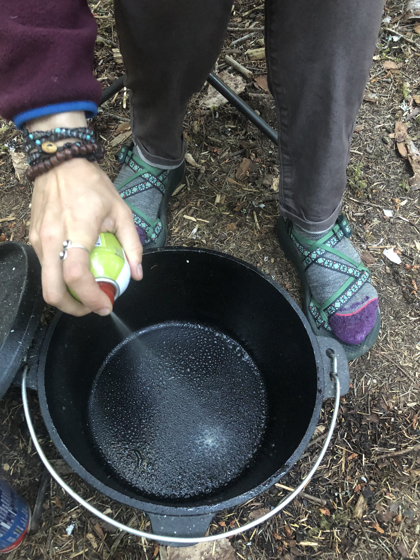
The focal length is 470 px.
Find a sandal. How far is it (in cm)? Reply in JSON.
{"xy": [342, 293], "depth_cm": 66.9}
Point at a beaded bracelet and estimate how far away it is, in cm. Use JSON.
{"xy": [65, 156], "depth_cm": 43.3}
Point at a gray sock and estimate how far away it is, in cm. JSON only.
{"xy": [333, 278], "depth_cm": 67.4}
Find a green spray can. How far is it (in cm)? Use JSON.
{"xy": [109, 266], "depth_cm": 44.5}
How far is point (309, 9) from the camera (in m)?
0.487
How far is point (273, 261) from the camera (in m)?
0.759
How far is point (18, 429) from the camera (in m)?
0.617
